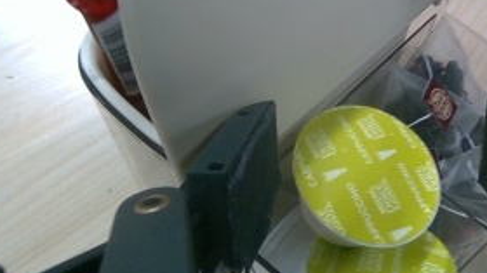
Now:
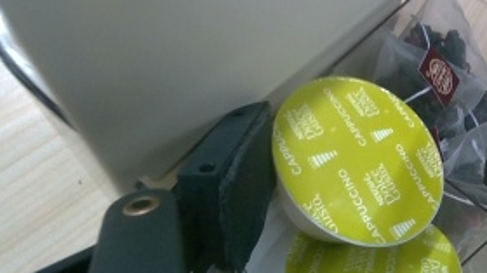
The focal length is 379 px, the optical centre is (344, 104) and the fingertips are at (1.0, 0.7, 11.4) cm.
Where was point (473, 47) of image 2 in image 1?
[470, 77]
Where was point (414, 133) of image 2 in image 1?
[415, 152]
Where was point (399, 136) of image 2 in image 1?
[401, 155]
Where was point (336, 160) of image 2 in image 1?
[345, 175]
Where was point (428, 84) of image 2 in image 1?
[430, 110]
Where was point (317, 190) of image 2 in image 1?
[329, 199]
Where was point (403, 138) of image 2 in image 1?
[405, 157]
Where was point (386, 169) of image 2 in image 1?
[389, 183]
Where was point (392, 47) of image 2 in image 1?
[398, 78]
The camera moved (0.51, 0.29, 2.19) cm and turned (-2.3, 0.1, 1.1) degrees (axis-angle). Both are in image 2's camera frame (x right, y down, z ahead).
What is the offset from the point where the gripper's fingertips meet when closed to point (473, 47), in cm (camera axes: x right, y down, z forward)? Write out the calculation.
In image 1: (470, 77)
Lens distortion: small
With the camera's turn undone = (470, 77) rotated by (2.3, -0.1, -1.1) degrees = (469, 59)
Shift in y = 59 - 47 = 12 px
Pixels from centre = 59 - 104 = -45 px
Depth = (focal length * move down - pixels from centre * move ahead) / shift = (379 * 0.29 - (-45) * 2.19) / 12 = (109.91 - (-98.55)) / 12 = 208.46 / 12 = 17.4 cm
Right of the camera = (x - centre x) * depth / focal length = (473 - 344) * 17.4 / 379 = 5.9 cm
Down from the camera = (y - centre y) * depth / focal length = (47 - 104) * 17.4 / 379 = -2.6 cm
From the fingertips = (right, down, depth) - fingertips = (5.9, -2.6, 17.4) - (1.0, 0.7, 11.4) = (4.9, -3.3, 6.0) cm
Would closing now pinch that exact spot? no
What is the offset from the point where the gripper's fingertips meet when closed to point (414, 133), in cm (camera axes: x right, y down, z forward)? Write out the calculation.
In image 1: (415, 152)
Lens distortion: small
With the camera's turn undone = (415, 152) rotated by (2.3, -0.1, -1.1) degrees = (415, 135)
Shift in y = 135 - 133 = 2 px, too small to triangulate
Depth by eye ≈ 11.0 cm
Right of the camera = (x - centre x) * depth / focal length = (414 - 344) * 11.0 / 379 = 2.0 cm
Down from the camera = (y - centre y) * depth / focal length = (133 - 104) * 11.0 / 379 = 0.8 cm
From the fingertips = (right, down, depth) - fingertips = (2.0, 0.8, 11.0) - (1.0, 0.7, 11.4) = (1.0, 0.1, -0.4) cm
Would closing now pinch that exact spot? yes
